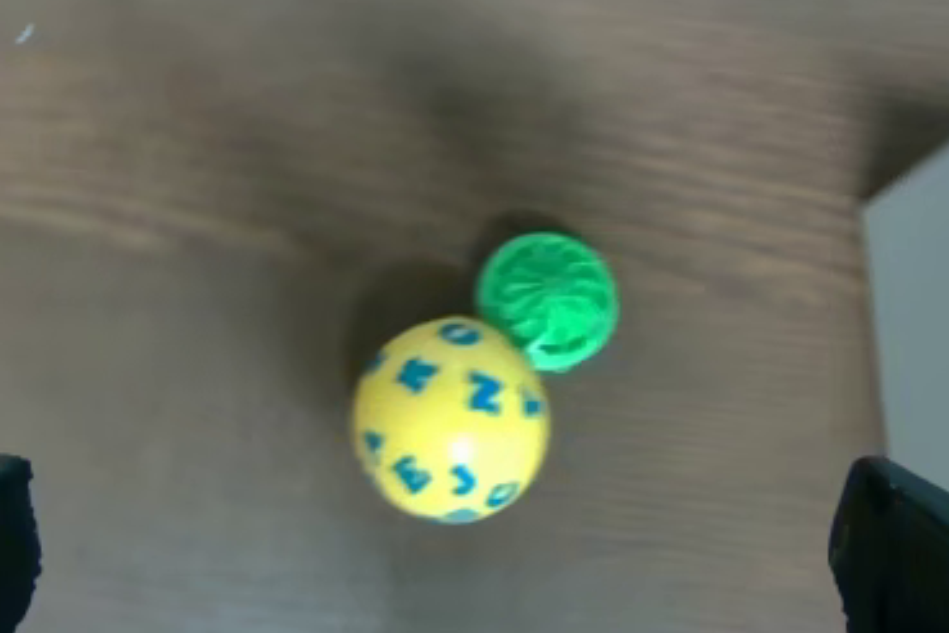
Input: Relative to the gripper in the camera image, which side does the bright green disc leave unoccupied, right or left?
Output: Left
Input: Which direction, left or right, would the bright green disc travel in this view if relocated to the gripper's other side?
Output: Left
